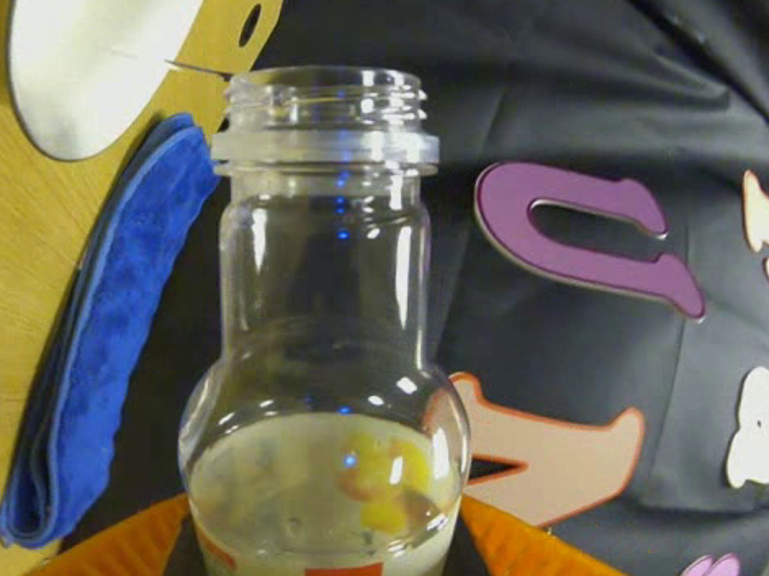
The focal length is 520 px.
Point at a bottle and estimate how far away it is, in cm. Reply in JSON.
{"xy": [323, 421], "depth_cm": 8.7}
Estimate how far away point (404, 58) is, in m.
0.57
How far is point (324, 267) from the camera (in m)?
0.09
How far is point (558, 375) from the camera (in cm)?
56.4
